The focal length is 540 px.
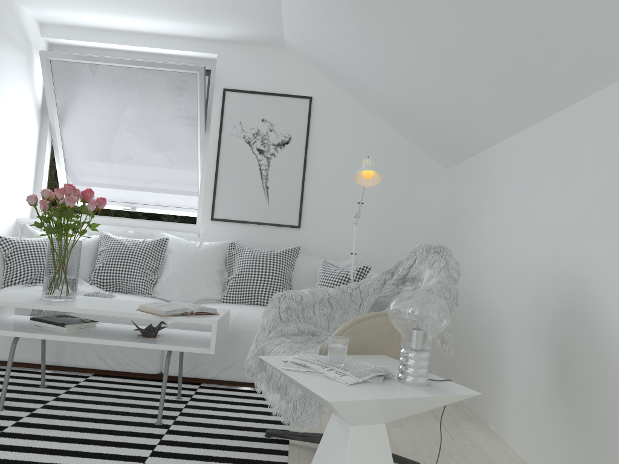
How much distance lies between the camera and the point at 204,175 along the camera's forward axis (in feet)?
14.6

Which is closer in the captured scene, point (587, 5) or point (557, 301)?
point (587, 5)

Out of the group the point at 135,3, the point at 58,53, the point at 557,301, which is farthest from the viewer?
the point at 58,53

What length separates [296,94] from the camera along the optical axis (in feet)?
14.3

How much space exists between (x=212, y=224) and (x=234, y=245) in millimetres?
451

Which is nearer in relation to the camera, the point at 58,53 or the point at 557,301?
the point at 557,301

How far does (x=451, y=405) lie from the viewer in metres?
3.33

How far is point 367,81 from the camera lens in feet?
12.4

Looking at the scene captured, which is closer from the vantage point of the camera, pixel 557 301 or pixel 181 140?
pixel 557 301

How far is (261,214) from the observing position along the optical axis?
14.1 feet

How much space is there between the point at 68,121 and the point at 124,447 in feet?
10.4

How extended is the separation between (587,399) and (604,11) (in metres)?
1.38

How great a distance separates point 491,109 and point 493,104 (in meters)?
0.07

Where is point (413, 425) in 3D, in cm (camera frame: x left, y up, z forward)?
(-55, -103, 287)

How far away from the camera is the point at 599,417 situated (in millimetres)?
1925

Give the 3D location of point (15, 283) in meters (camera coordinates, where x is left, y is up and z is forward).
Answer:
(1.90, -0.33, 3.46)

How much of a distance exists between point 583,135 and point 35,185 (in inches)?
160

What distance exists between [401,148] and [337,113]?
590 millimetres

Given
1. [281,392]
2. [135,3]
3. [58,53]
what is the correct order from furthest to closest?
[58,53], [135,3], [281,392]

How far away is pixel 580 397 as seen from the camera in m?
2.06

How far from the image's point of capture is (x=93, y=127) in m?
4.50

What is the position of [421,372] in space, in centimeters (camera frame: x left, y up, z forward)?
(-33, -42, 159)

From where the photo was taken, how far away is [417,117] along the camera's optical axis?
3.75 m
